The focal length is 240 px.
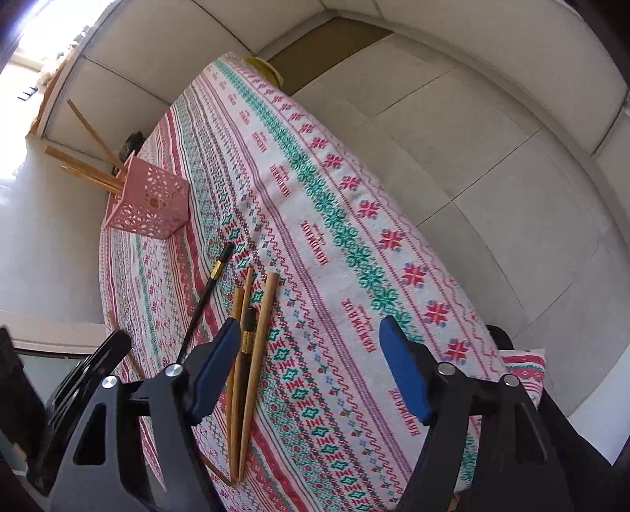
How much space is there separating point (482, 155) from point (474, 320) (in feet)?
1.52

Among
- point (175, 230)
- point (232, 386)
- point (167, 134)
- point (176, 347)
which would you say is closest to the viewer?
point (232, 386)

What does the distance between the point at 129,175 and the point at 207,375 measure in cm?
25.1

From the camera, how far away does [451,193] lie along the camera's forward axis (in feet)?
1.39

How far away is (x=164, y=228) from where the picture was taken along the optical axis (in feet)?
0.90

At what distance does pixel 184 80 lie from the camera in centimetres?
68.7

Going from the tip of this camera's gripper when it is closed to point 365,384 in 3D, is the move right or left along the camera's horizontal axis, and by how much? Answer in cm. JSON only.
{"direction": "right", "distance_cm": 3.6}

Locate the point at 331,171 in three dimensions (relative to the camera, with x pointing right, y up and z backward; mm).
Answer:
(17, 73, -190)

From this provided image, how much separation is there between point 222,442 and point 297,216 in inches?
9.85

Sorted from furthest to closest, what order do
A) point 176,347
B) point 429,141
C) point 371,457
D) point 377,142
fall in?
point 377,142
point 429,141
point 176,347
point 371,457

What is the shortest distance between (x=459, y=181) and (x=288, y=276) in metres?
0.43

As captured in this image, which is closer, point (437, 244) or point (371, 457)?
point (371, 457)

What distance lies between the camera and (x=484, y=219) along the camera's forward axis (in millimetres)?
384

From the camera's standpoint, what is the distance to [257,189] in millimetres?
219

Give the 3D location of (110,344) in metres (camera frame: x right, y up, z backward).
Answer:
(-0.149, -0.062, -0.127)

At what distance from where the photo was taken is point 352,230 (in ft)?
0.56

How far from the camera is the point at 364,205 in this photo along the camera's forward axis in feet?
0.56

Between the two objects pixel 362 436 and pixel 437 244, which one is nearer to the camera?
pixel 362 436

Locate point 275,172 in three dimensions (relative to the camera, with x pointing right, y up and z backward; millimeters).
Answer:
(-33, 82, -215)

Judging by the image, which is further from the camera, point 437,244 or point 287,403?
point 437,244

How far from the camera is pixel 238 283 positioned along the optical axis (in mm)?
216

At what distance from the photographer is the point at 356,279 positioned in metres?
0.16

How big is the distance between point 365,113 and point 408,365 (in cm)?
63.7

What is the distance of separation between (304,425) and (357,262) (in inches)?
5.30

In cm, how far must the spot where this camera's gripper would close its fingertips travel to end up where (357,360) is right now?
5.0

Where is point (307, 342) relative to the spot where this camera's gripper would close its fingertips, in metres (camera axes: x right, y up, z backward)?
(-0.004, -0.025, -0.045)

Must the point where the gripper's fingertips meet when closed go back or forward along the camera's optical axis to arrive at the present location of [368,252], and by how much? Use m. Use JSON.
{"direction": "forward", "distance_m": 0.034}
